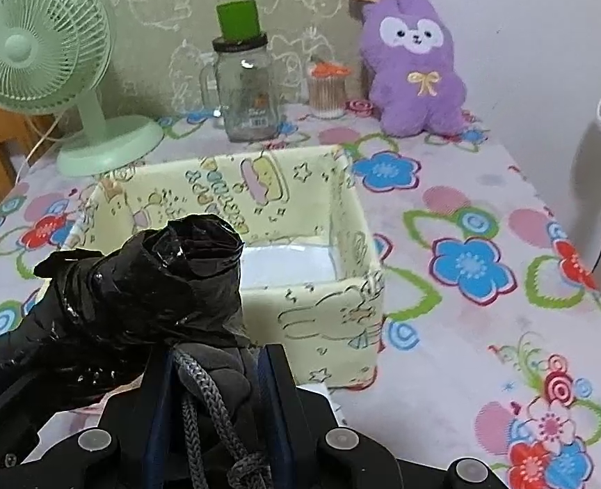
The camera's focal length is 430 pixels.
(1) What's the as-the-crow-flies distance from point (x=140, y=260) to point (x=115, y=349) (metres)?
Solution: 0.032 meters
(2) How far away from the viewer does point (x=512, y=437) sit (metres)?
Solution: 0.232 meters
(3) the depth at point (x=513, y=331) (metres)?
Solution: 0.297 meters
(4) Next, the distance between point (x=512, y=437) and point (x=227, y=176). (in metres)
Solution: 0.281 meters
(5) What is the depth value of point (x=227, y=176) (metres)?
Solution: 0.330 meters
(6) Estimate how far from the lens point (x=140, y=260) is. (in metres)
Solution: 0.108 meters
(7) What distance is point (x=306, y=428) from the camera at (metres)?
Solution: 0.082 meters
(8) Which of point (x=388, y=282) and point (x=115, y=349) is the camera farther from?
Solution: Point (x=388, y=282)
